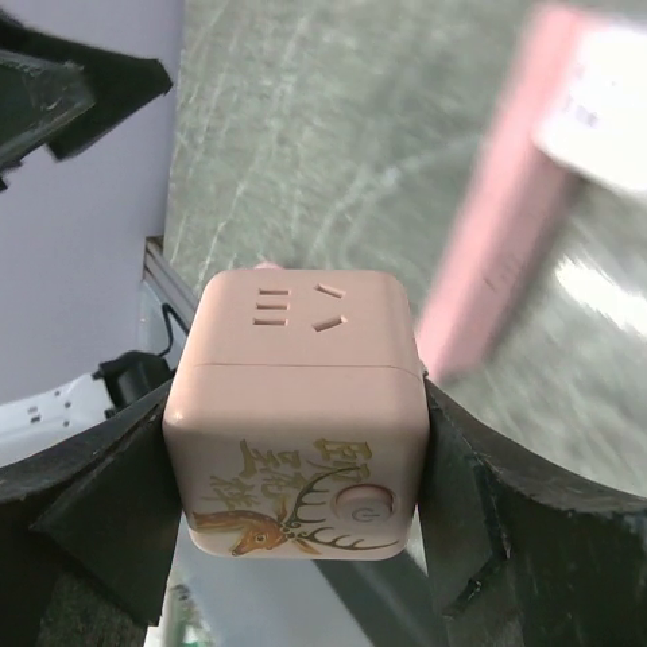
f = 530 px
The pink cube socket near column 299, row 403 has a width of 5.5 centimeters.
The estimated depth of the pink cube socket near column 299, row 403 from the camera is 10.8 centimeters.
